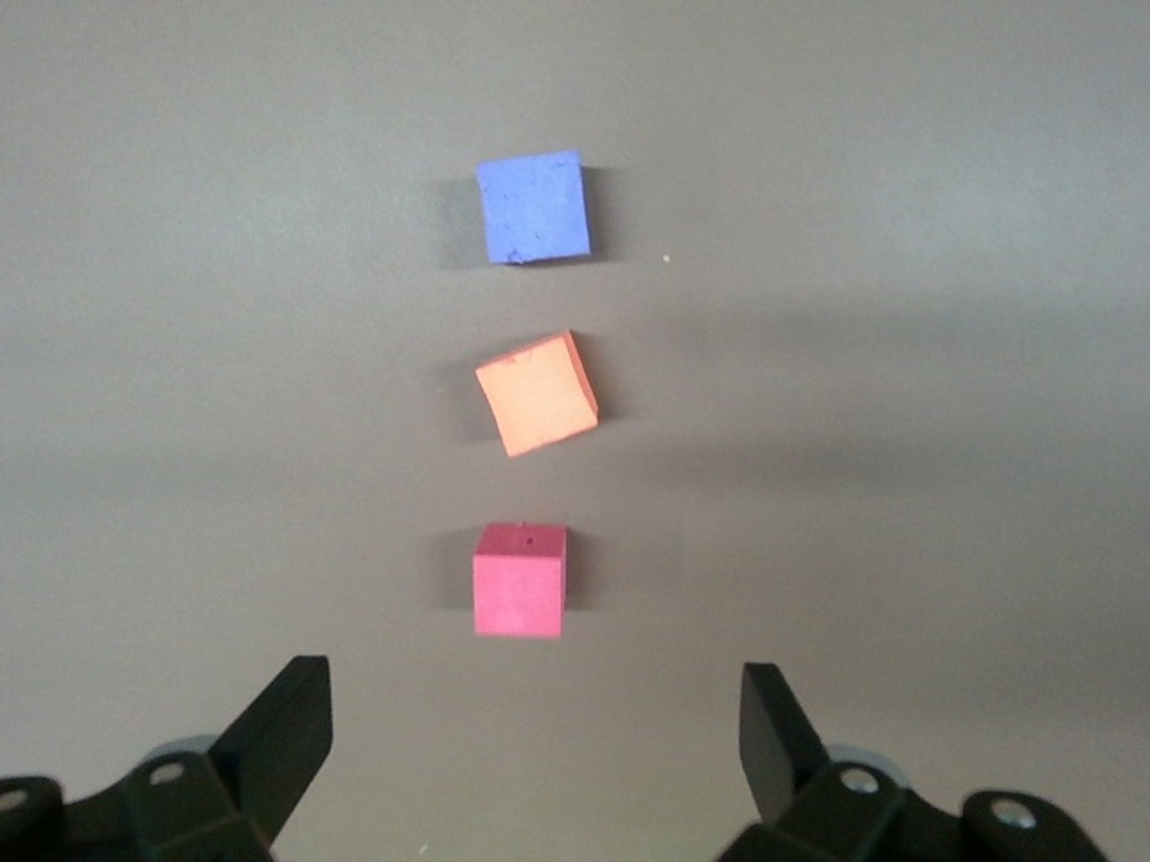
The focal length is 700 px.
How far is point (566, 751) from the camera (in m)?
0.57
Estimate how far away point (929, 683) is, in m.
0.55
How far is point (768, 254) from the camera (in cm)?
47.2
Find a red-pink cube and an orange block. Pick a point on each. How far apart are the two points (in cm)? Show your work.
Red-pink cube: at (521, 557), depth ~ 47.5 cm
Orange block: at (536, 387), depth ~ 45.2 cm
Difference in the image plane ~ 11.5 cm
Depth difference = 47.5 - 45.2 = 2.3 cm
Distance = sqrt(difference in the image plane**2 + depth difference**2) = sqrt(11.5**2 + 2.3**2) = 11.7 cm
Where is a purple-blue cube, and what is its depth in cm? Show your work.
Location: (532, 193)
Edge pixels: (527, 157), (540, 259)
Apparent size = sqrt((540 - 527)**2 + (259 - 157)**2) = 103 px
Physical size ~ 5.9 cm
Distance = focal length * physical size / apparent size = 700 * 5.9 / 103 = 40.1 cm
